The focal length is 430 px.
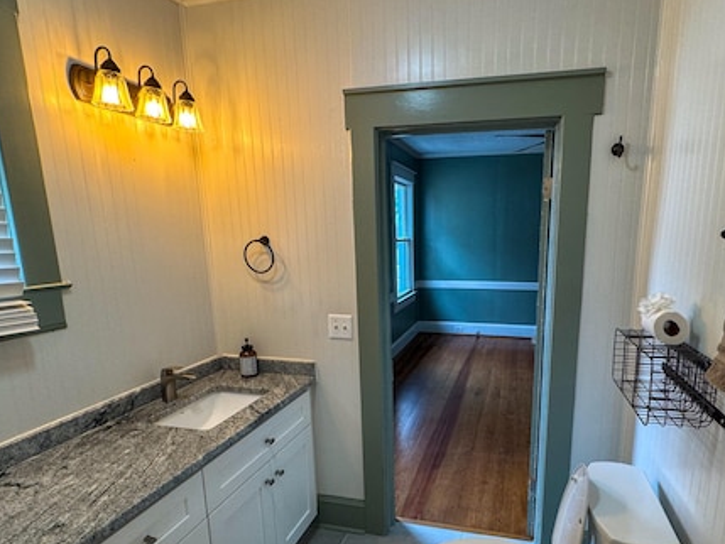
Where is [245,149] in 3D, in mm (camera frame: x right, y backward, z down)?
(-518, -2181, -551)

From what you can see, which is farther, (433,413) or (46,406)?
(433,413)

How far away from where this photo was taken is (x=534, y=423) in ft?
6.40

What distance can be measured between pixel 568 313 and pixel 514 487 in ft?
4.38

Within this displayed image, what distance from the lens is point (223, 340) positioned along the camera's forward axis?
7.69ft

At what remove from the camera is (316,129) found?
205cm

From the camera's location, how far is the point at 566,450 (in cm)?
176

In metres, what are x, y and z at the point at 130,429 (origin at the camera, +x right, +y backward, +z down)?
(-0.85, -1.68, 0.61)

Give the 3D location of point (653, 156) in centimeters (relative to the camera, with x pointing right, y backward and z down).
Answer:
(112, -156, -44)

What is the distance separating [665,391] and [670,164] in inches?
31.3

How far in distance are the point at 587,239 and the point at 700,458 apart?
36.9 inches

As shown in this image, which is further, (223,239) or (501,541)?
(223,239)

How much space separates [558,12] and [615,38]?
0.78ft

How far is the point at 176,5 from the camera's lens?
7.23 ft

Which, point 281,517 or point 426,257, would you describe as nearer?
point 281,517

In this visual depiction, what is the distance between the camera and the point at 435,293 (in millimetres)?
6273

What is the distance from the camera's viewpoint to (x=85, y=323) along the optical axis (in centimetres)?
172

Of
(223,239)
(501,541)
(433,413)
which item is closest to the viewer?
(501,541)

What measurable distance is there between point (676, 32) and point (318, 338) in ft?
6.16

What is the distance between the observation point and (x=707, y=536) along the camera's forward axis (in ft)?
3.04

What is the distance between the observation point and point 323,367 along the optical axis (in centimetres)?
217

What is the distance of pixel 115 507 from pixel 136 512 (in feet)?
0.17

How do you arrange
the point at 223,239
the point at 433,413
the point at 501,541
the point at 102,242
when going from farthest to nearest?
the point at 433,413
the point at 223,239
the point at 102,242
the point at 501,541
